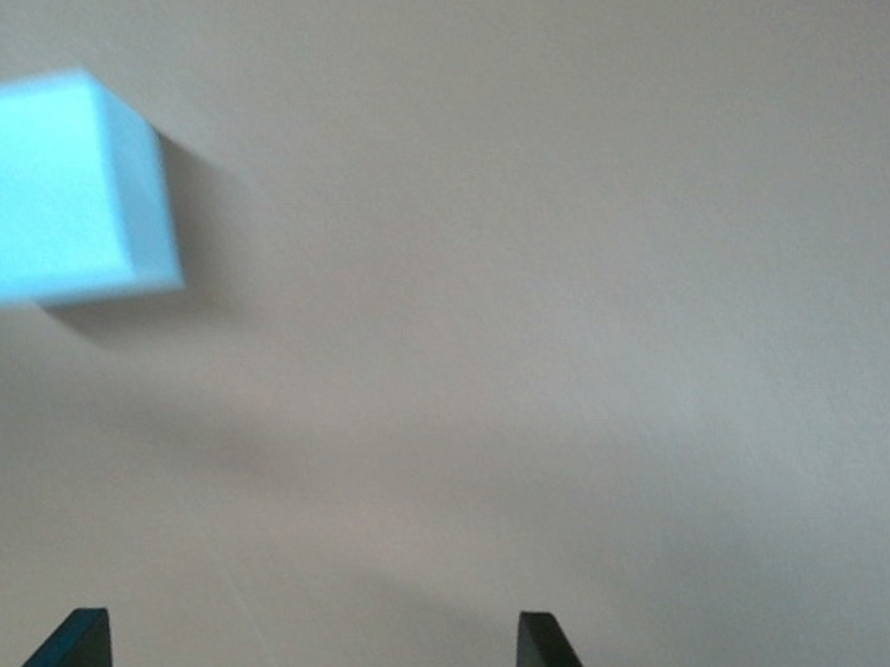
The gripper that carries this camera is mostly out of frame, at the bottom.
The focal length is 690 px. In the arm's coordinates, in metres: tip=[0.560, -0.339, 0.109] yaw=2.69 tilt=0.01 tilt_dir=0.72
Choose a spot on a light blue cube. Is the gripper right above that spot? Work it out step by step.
Light blue cube: pixel (31, 186)
Spot straight below the gripper: (332, 516)
Offset right in the picture ≈ -0.085 m
Offset up in the picture ≈ 0.120 m
Picture right, in the arm's axes = (cos(yaw), sin(yaw)) = (cos(2.69), sin(2.69)) = (-0.900, 0.436)
Picture up, in the arm's axes = (-sin(yaw), cos(yaw)) = (-0.436, -0.900)
Move = offset right · picture right + offset up · picture up = -0.085 · (-0.900, 0.436) + 0.120 · (-0.436, -0.900) = (0.024, -0.145) m
Goal = tip + move = (0.560, -0.339) + (0.024, -0.145) = (0.584, -0.484) m
Distance to move = √(0.024² + (-0.145)²) = 0.147 m
Lined up (within 0.02 m)? 0.147 ≥ 0.02, so no
